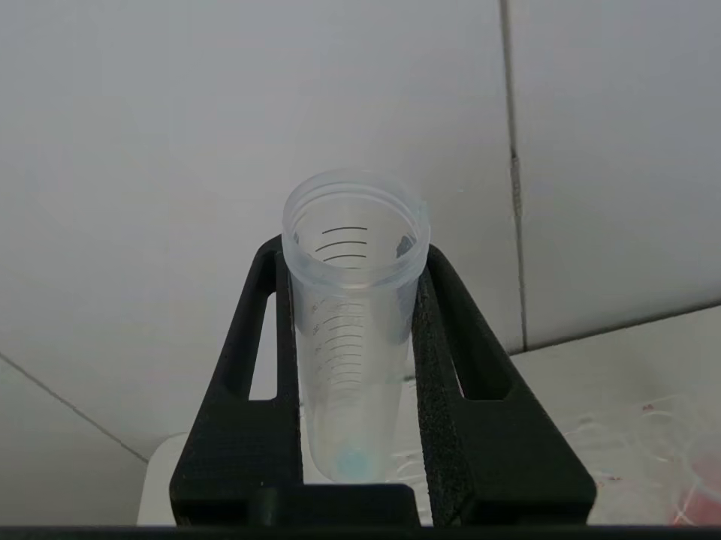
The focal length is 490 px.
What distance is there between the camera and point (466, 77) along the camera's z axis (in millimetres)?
265

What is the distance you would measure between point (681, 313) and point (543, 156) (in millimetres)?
248

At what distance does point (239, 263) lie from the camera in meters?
0.335

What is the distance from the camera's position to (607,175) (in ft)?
1.076

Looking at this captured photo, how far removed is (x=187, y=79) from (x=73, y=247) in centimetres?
14.6

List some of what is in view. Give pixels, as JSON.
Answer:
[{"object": "nearly empty test tube", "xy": [351, 331]}]

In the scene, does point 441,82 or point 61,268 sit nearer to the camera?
point 441,82

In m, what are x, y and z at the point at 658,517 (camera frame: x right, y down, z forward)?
(0.183, 0.153, 0.320)

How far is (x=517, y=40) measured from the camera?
25.5cm

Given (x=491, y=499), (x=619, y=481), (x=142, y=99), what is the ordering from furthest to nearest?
(x=619, y=481)
(x=142, y=99)
(x=491, y=499)

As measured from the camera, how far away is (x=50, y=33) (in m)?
0.215

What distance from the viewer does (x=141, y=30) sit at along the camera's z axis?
0.221 metres

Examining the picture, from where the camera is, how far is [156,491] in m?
0.455

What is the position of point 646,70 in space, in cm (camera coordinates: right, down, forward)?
(15.5, -10.9, 27.9)

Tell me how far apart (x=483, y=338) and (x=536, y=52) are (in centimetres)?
22.1

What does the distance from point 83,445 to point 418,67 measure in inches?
19.13

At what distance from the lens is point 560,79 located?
0.274 m

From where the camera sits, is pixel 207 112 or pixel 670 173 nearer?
pixel 207 112
